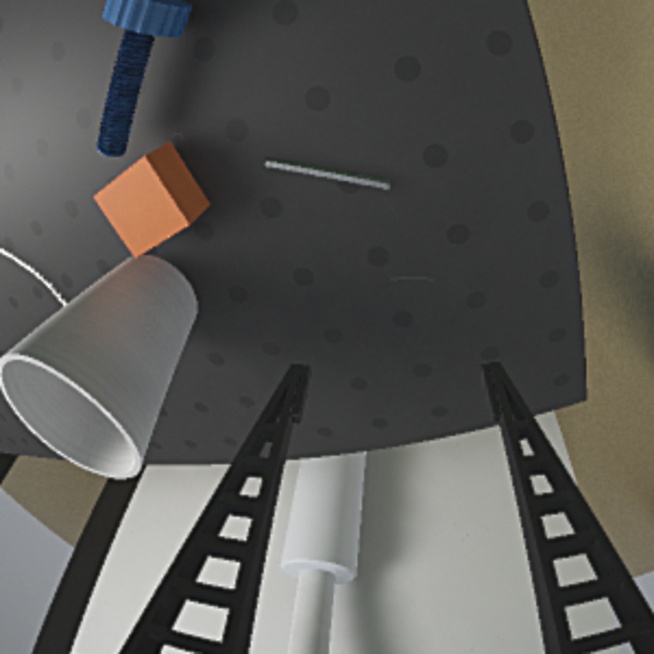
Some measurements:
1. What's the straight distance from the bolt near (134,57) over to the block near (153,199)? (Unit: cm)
6.6
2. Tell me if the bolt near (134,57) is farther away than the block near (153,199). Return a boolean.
false
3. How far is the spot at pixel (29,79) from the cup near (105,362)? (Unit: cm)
17.0
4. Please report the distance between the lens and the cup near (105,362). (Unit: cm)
17.0
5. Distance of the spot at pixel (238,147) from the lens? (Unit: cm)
19.1
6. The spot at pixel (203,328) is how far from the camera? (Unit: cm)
26.8
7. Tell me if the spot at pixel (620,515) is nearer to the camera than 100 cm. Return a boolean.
false
